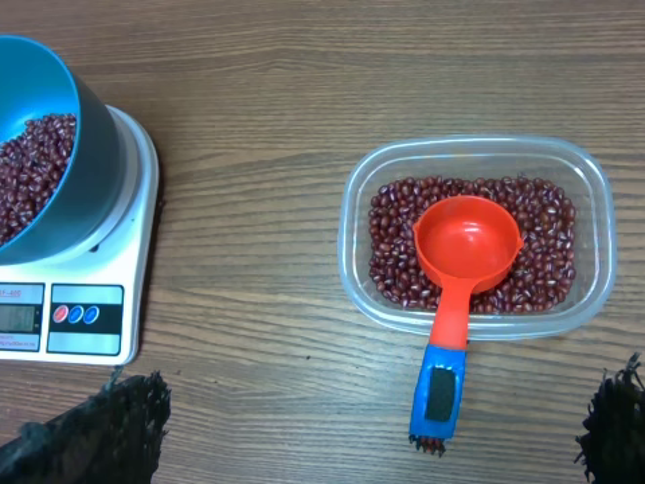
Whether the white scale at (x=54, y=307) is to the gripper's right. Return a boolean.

false

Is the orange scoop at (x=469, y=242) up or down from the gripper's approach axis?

down

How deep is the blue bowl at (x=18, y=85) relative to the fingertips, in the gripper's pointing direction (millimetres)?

about 293 mm

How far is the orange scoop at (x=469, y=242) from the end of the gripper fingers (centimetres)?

about 21.1 cm

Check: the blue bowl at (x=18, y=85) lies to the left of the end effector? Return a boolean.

true

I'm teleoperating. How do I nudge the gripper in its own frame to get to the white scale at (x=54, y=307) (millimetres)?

left: 271 mm; down: 126 mm; forward: 225 mm

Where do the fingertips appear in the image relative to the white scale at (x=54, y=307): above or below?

below

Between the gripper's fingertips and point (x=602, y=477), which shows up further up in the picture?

the gripper's fingertips

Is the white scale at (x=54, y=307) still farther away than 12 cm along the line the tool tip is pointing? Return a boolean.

true

